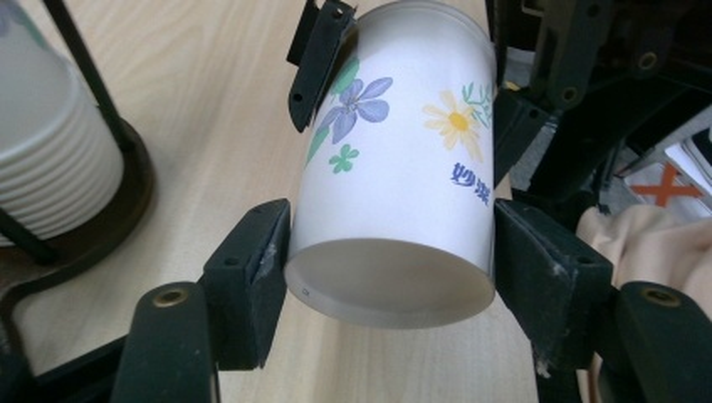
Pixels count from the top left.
[INFO] which farther point (198, 227) vs the cup near (403, 183): point (198, 227)
[INFO] camera depth of point (459, 193) (inches): 2.9
[INFO] point (340, 104) depth (from camera) (inches): 3.4
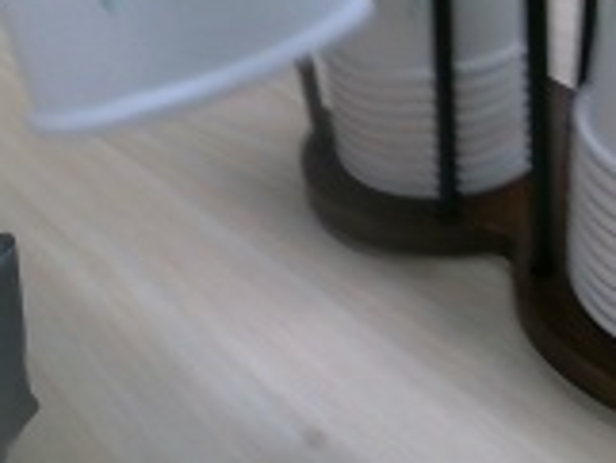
[INFO] which farther point (109, 250) vs point (308, 407): point (109, 250)
[INFO] camera depth of point (587, 17) (inches): 10.3
[INFO] point (55, 350) depth (from camera) (inches): 10.3
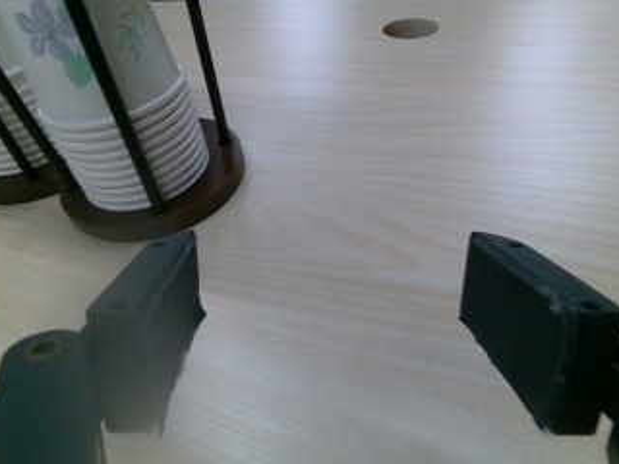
[INFO] which farther the cups near (66, 58) vs point (331, 31): point (331, 31)
[INFO] camera depth of point (132, 269) (inches): 3.2
[INFO] point (567, 89) depth (from camera) (inches): 11.1
